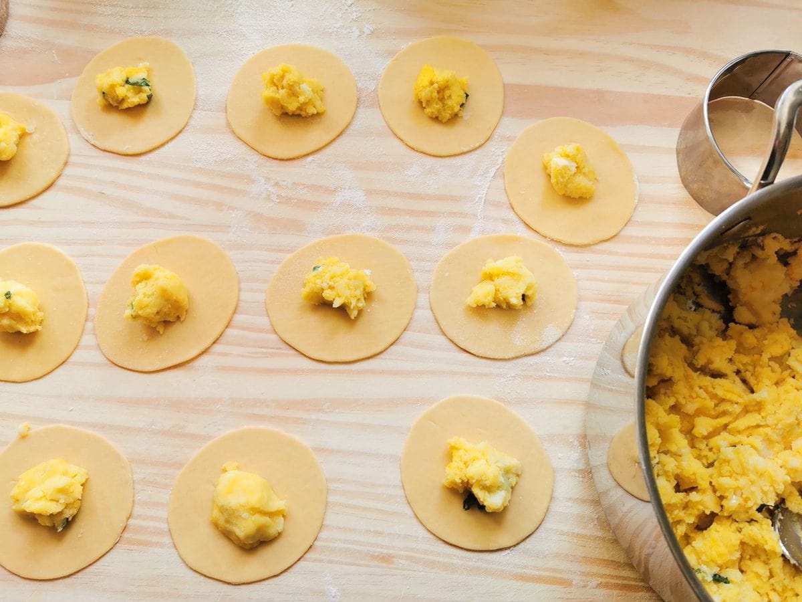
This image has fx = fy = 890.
what is distance between the scoop of filling near (246, 507) and the pasta dough disc near (286, 485)
Roughly is fine. Say it as you would aloud.
three centimetres
open gripper how much for the pasta dough disc near (286, 485)? Roughly is fine. Say it as you would aloud.
eight centimetres
Would a ruler show the scoop of filling near (246, 507) as wider than 1.7 centimetres?
yes
